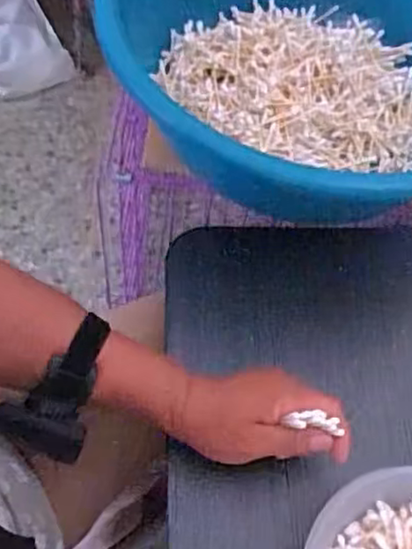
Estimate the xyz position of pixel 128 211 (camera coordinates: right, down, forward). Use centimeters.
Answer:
(-14.7, -11.8, 120.1)

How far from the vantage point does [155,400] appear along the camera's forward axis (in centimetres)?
47.0

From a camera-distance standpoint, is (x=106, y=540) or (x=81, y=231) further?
(x=81, y=231)

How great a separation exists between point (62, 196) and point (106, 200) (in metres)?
0.08

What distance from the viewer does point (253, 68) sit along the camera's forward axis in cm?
65.6

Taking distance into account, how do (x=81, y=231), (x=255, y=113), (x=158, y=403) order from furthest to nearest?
(x=81, y=231) → (x=255, y=113) → (x=158, y=403)

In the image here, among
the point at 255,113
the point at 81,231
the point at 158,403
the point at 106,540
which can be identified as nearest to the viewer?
the point at 158,403

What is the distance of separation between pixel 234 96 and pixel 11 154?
2.345ft

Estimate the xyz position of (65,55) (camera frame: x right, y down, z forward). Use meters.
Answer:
(-0.289, -0.448, 1.318)

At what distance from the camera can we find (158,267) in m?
1.21

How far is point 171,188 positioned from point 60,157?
9.23 inches

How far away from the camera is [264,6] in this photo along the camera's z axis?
2.387ft

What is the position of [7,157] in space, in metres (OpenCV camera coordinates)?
(-0.382, -0.224, 1.225)

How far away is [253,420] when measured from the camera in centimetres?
45.7

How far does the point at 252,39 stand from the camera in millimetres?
666

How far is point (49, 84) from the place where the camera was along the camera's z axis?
1293 millimetres

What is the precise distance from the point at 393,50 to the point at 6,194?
0.76 meters

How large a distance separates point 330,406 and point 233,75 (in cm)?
36.7

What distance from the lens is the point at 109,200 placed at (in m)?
1.20

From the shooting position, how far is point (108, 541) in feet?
2.74

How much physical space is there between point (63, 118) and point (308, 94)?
2.455 ft

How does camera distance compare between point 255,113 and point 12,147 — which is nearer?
point 255,113

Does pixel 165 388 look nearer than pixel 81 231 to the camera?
Yes
